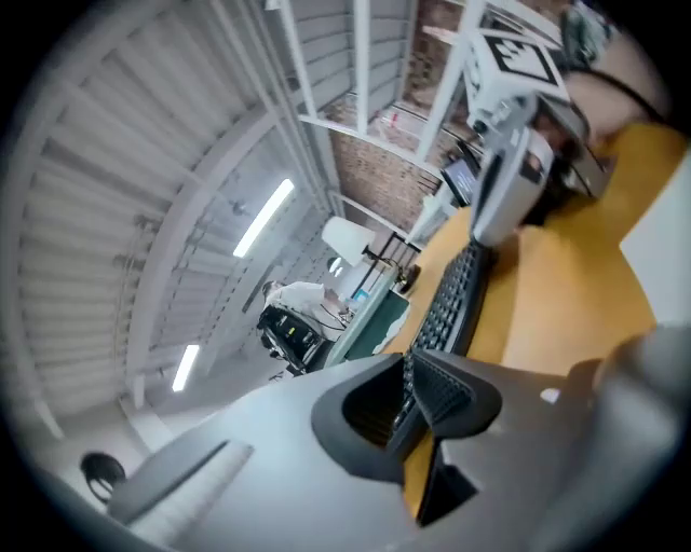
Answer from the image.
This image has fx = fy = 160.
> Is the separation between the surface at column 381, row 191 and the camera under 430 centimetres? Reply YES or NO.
YES
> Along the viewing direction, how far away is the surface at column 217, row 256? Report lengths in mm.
1920 millimetres
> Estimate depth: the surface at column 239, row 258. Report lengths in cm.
234.3 centimetres
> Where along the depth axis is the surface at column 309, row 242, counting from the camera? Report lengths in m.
3.665 metres
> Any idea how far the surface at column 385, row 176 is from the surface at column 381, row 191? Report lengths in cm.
33.4 centimetres
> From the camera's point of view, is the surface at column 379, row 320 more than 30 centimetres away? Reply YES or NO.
YES
